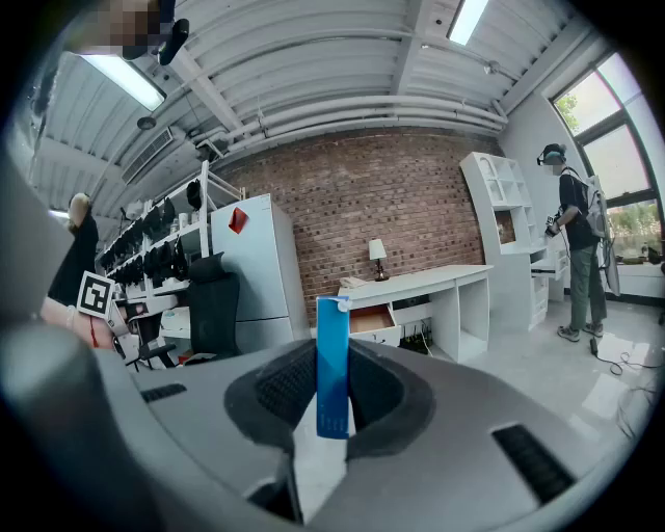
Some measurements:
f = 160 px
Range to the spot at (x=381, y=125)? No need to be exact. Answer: 148 cm.
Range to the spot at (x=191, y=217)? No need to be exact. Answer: 100 cm.
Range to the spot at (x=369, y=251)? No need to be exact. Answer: 152 cm.
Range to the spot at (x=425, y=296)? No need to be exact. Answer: 143 cm.
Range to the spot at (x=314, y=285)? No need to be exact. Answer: 156 cm.
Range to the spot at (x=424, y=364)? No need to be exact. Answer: 6 cm.
